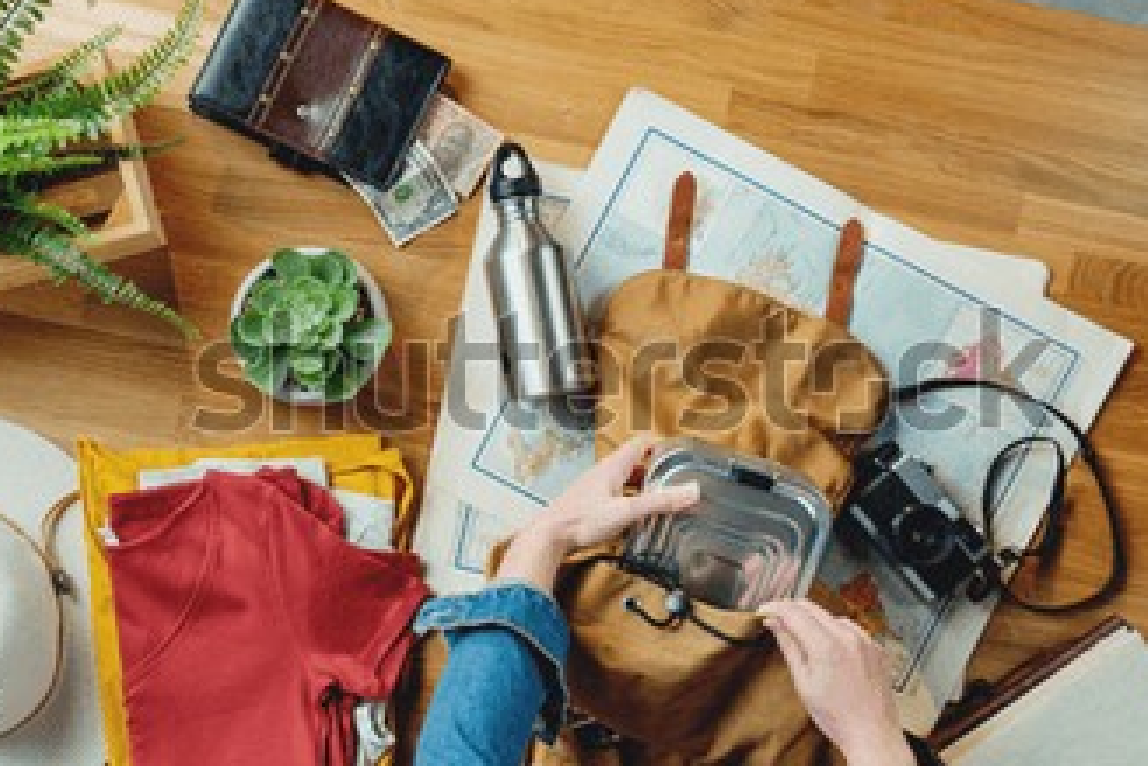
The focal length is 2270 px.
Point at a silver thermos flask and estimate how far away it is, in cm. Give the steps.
Location: (537, 302)
Endpoints: (505, 145), (565, 424)
Size in pixels = sqrt((565 - 505)^2 + (424 - 145)^2) = 285 px
Physical size ≈ 24.8 cm
Distance from the camera = focal length * physical size / size in pixels = 2270 * 24.8 / 285 = 197.5 cm
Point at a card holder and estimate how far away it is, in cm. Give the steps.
Location: (316, 82)
Endpoints: (218, 40), (418, 124)
Size in pixels = sqrt((418 - 218)^2 + (124 - 40)^2) = 217 px
Physical size ≈ 18.8 cm
Distance from the camera = focal length * physical size / size in pixels = 2270 * 18.8 / 217 = 196.7 cm
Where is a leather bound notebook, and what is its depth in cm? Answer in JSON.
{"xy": [1083, 736], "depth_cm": 198.7}
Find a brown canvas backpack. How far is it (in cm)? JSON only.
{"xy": [628, 624], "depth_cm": 190.2}
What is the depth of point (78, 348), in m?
2.002
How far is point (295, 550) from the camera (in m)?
1.980
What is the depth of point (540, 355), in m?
1.971
